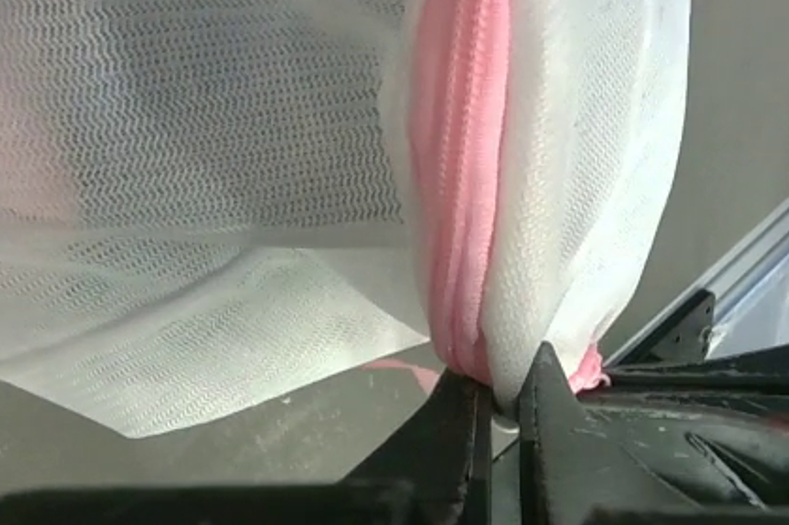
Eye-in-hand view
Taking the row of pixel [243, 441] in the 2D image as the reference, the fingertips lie above it.
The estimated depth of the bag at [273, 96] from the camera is 122 mm.
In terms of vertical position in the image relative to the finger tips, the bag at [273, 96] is further up.
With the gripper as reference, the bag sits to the left.
